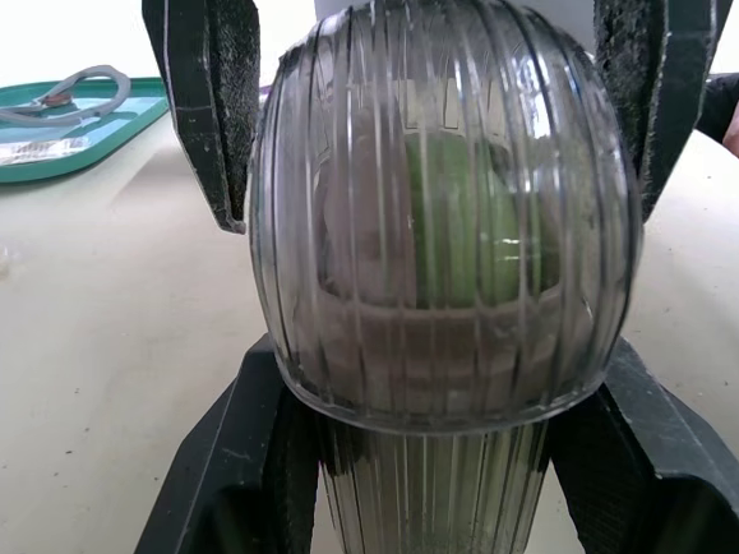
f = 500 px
* **which nearer pixel [721, 342] or pixel [146, 326]:** pixel [721, 342]
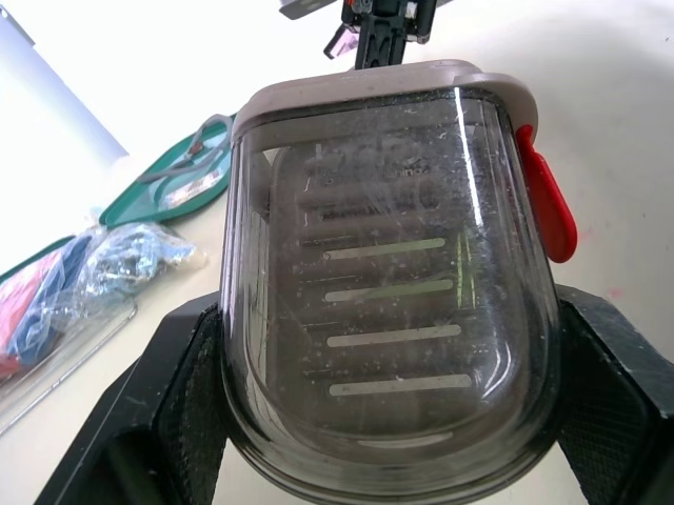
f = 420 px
* **which nearer pixel [129, 84] or pixel [289, 185]:** pixel [289, 185]
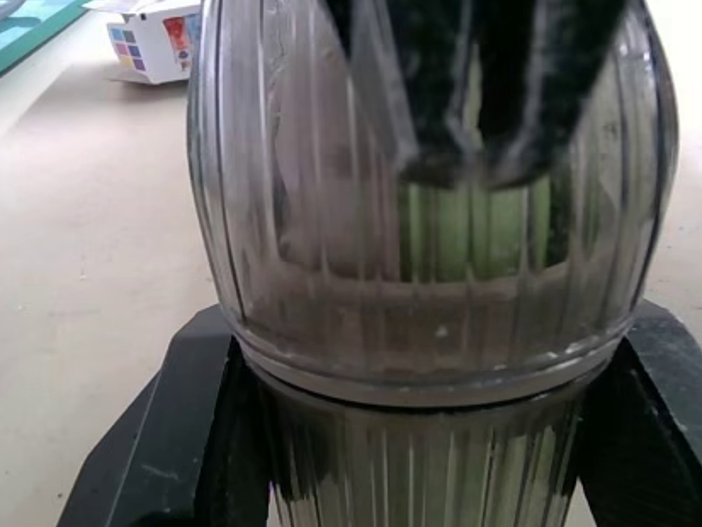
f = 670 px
* **which nearer pixel [16, 191] or pixel [672, 424]:** pixel [672, 424]
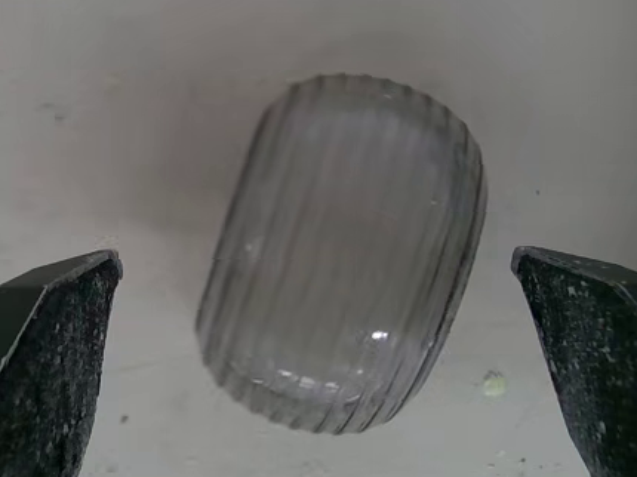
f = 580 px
* **which nearer pixel [427, 302] or pixel [614, 434]:** pixel [614, 434]
